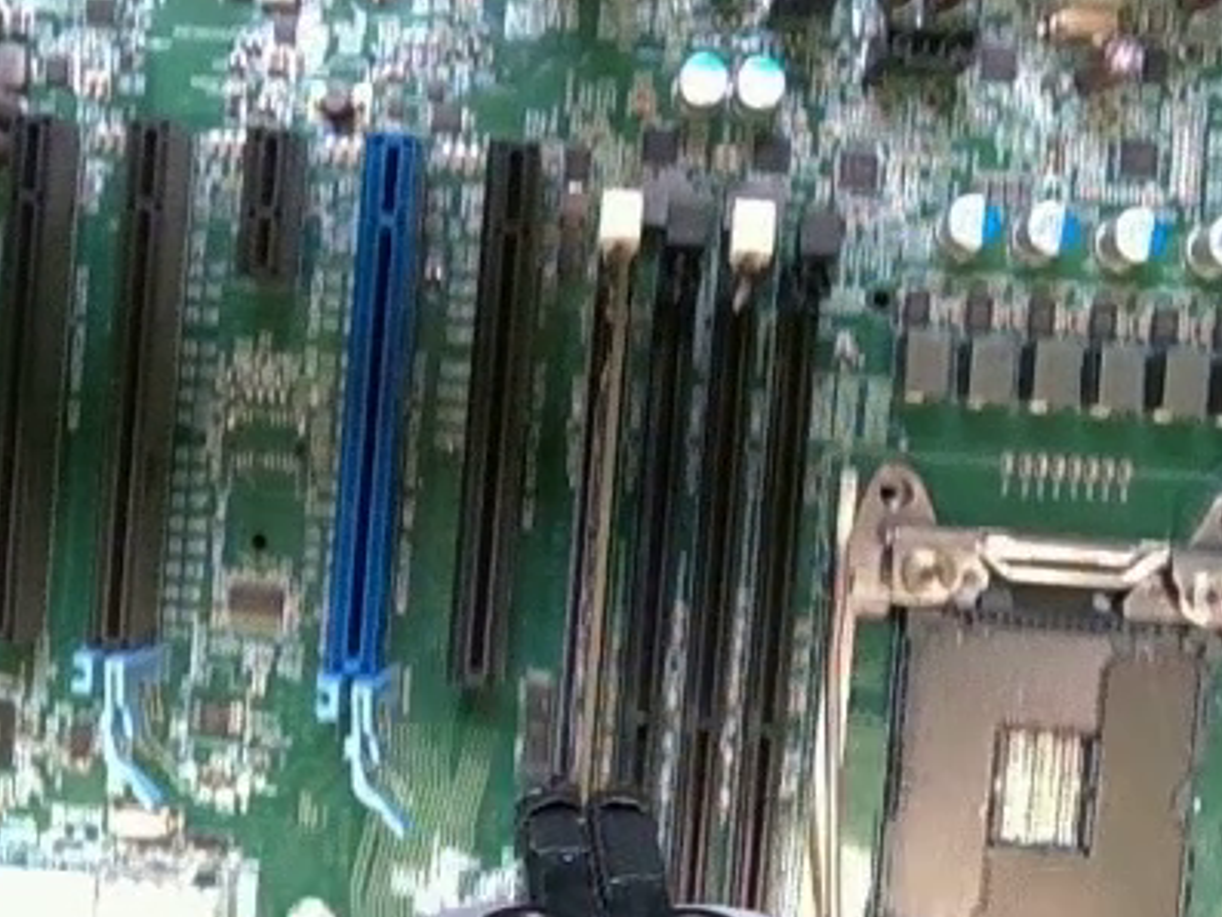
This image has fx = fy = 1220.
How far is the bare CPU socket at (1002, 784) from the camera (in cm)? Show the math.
Real size ≈ 4.8 cm
Endpoints: (897, 774), (1185, 802)
Size in the image = sqrt((1185 - 897)^2 + (802 - 774)^2) = 289 px
Depth = focal length * real size / size in the image = 1220 * 4.8 / 289 = 20.3 cm
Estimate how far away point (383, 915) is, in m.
0.21
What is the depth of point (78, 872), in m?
0.21
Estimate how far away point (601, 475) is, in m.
0.20
